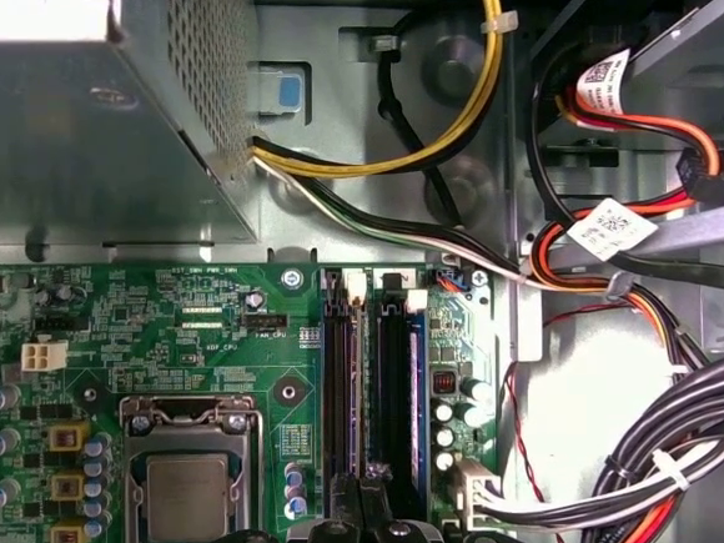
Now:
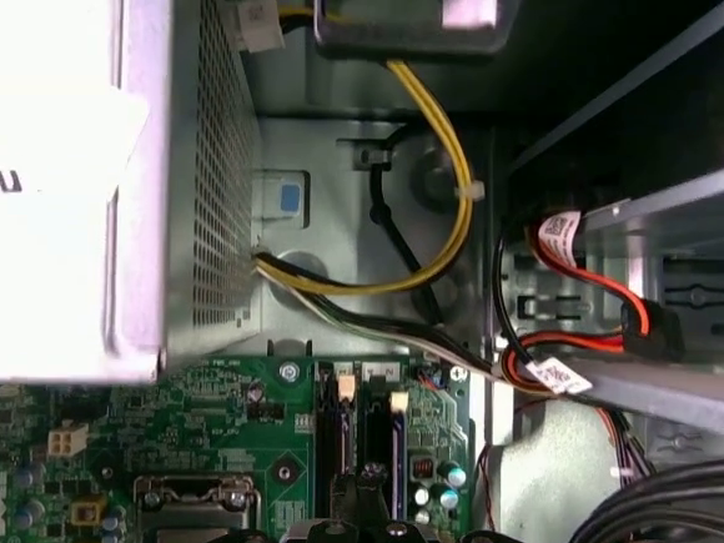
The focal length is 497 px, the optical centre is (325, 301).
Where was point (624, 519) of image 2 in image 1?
[680, 417]
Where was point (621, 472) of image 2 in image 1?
[673, 369]
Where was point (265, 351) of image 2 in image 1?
[265, 259]
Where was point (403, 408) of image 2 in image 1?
[422, 309]
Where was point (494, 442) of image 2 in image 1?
[521, 359]
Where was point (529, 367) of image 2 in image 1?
[573, 232]
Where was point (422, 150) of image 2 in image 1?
[434, 40]
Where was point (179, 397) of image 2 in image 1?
[169, 310]
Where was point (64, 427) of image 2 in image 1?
[40, 342]
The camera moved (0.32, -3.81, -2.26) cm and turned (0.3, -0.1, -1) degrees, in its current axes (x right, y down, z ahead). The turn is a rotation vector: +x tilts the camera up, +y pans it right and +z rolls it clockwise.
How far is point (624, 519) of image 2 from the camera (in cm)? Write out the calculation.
In image 1: (680, 417)
Lens distortion: small
Corrected for the turn = (680, 417) rotated by (-0.3, 0.1, 1) degrees = (680, 426)
Parallax in y = 426 − 519 = -93 px
Pixels from centre = 426 − 301 = 125 px
Depth = (focal length × move down − pixels from centre × move ahead) ÷ parallax = (497 × (-3.81) − 125 × (-2.26)) ÷ (-93) = (-1893.57 − (-282.5)) ÷ (-93) = -1611.07 ÷ (-93) = 17.3 cm
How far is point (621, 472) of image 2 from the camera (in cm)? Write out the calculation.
In image 1: (673, 369)
Lens distortion: small
Corrected for the turn = (673, 369) rotated by (-0.3, 0.1, 1) degrees = (673, 378)
Parallax in y = 378 − 472 = -94 px
Pixels from centre = 378 − 301 = 77 px
Depth = (focal length × move down − pixels from centre × move ahead) ÷ parallax = (497 × (-3.81) − 77 × (-2.26)) ÷ (-94) = (-1893.57 − (-174.02)) ÷ (-94) = -1719.55 ÷ (-94) = 18.3 cm
